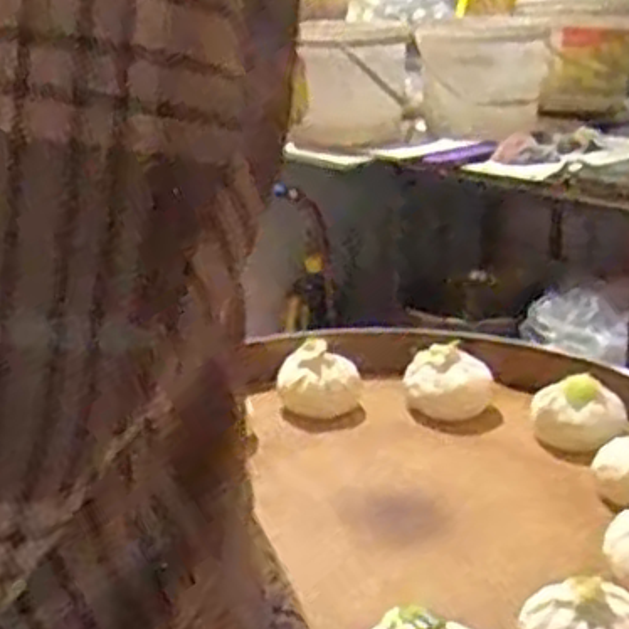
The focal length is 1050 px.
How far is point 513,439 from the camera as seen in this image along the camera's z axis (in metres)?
0.799

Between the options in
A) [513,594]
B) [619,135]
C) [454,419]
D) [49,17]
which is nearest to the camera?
[49,17]

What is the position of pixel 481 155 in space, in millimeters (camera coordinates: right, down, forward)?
(275, -261, 1741)

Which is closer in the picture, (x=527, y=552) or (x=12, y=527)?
(x=12, y=527)

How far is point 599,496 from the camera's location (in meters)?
0.701

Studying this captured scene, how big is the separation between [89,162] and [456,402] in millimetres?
726

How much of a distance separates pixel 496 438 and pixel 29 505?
67.9 cm

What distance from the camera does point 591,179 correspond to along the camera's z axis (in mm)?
1499

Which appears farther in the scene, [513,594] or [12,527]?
[513,594]

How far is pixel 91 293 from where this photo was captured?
0.506 feet

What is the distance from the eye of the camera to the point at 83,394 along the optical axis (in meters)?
0.158

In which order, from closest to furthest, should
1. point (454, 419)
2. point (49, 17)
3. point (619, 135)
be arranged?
point (49, 17)
point (454, 419)
point (619, 135)

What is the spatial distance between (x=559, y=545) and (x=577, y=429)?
0.115m

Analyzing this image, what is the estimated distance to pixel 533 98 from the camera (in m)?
1.800

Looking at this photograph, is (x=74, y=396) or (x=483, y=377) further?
(x=483, y=377)

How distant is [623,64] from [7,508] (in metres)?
1.838

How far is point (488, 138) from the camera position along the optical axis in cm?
179.7

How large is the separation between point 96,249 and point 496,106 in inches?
68.68

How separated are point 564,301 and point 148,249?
1477mm

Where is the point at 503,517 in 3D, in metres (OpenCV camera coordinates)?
(0.128, 0.138, 0.717)

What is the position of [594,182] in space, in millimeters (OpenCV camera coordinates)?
(394, -186, 1494)

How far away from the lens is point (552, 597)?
0.553 meters

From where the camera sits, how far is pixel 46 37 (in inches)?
5.77
